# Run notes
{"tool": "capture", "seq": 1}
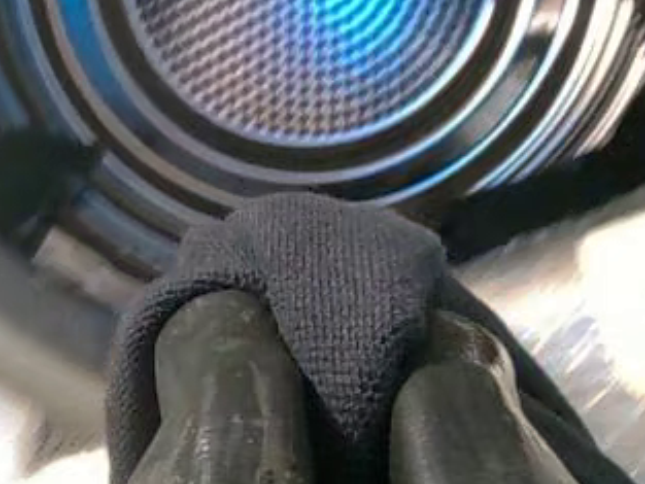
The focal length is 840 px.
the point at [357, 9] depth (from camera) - 0.754 m.
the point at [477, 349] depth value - 0.079 m.
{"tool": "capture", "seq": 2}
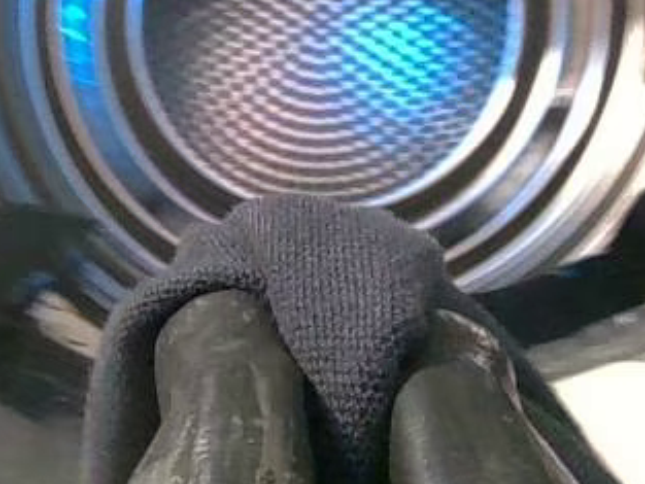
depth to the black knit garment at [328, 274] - 0.084 m.
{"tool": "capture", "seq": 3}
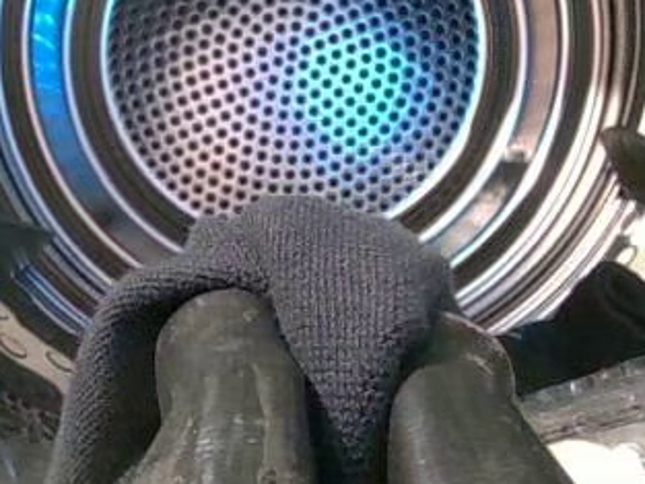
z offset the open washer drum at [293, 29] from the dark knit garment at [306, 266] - 0.664 m.
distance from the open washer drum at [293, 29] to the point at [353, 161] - 0.130 m.
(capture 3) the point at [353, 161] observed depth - 0.753 m.
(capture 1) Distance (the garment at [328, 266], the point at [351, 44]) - 0.699 m.
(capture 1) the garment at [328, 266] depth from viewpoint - 0.082 m.
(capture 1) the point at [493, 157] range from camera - 0.739 m.
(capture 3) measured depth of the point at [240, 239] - 0.093 m.
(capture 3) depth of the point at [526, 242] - 0.714 m.
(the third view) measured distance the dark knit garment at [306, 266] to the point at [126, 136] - 0.680 m.
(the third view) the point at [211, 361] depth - 0.076 m.
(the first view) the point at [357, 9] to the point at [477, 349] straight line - 0.710 m.
